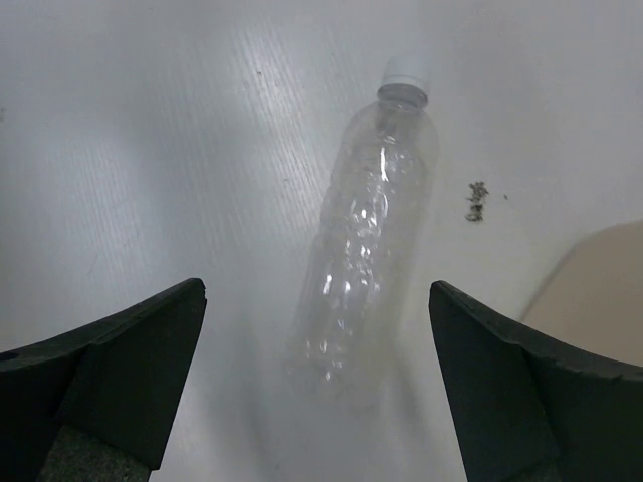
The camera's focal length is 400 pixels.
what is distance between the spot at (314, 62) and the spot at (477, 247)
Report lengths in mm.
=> around 177 millimetres
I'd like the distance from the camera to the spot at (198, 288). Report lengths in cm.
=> around 14.5 centimetres
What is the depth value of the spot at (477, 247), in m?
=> around 0.281 metres
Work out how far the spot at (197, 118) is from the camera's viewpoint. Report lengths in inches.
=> around 10.8 inches
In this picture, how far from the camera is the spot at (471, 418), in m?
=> around 0.104 metres
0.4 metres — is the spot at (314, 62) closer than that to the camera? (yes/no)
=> yes
